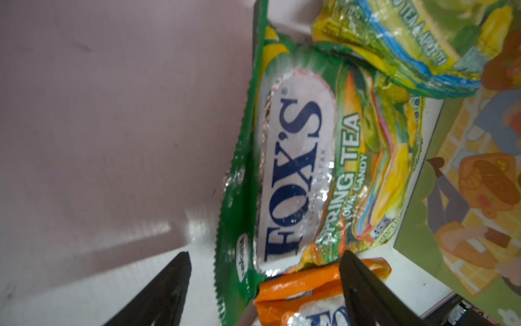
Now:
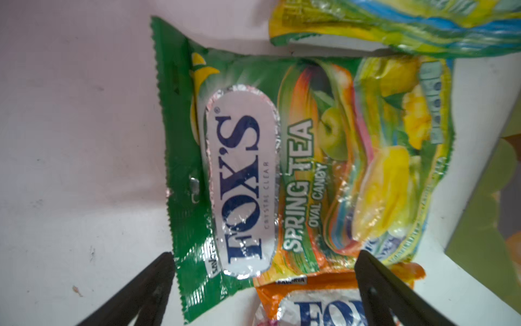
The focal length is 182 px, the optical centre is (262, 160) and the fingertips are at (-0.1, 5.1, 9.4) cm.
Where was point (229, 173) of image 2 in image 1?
[285, 160]
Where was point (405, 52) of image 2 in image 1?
[394, 82]
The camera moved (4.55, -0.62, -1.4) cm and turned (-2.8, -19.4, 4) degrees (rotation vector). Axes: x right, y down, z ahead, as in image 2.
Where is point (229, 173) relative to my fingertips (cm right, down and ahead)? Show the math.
In image 1: (285, 160)
Lens distortion: small
With the camera's turn undone = (285, 160) rotated by (2.8, 19.4, -4) degrees = (353, 146)
Parallax in x = 353 − 229 = 124 px
Pixels from centre = 353 − 262 = 91 px
Depth = (focal length × move right − pixels from centre × move ahead) ÷ parallax = (182 × 4.55 − 91 × (-1.4)) ÷ 124 = (828.1 − (-127.4)) ÷ 124 = 955.5 ÷ 124 = 7.7 cm
Right of the camera = (x − centre x) × depth ÷ focal length = (229 − 262) × 7.7 ÷ 182 = -1.4 cm
Down from the camera = (y − centre y) × depth ÷ focal length = (173 − 160) × 7.7 ÷ 182 = 0.6 cm
Offset = (right, down, depth) − fingertips = (-1.4, 0.6, 7.7) − (-0.1, 5.1, 9.4) = (-1.3, -4.5, -1.7) cm
Between the fingers? no
